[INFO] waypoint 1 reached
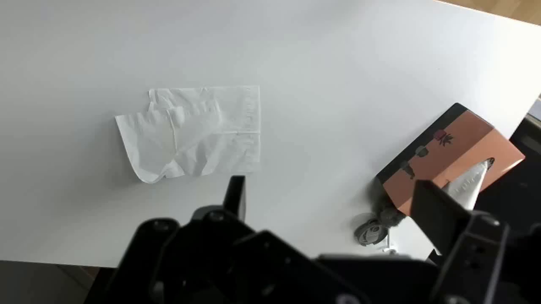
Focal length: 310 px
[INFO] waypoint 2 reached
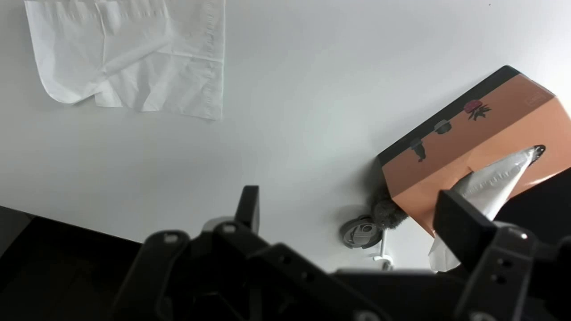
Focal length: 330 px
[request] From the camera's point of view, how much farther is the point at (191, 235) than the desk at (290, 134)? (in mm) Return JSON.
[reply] {"estimate_mm": 165}
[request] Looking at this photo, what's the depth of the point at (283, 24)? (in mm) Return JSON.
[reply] {"estimate_mm": 478}
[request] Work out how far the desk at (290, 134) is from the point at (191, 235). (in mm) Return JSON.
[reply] {"estimate_mm": 354}
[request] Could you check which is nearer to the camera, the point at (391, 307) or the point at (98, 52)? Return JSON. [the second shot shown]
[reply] {"estimate": "point at (391, 307)"}
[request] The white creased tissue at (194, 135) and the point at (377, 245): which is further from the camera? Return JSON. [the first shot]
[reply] {"estimate": "point at (377, 245)"}
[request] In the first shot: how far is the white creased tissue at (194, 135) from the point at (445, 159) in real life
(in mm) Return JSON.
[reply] {"estimate_mm": 514}
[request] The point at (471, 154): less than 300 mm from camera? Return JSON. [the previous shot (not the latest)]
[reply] {"estimate": false}
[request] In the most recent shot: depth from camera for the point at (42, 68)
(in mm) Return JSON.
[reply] {"estimate_mm": 493}
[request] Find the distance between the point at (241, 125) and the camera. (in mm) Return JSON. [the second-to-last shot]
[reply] {"estimate_mm": 658}
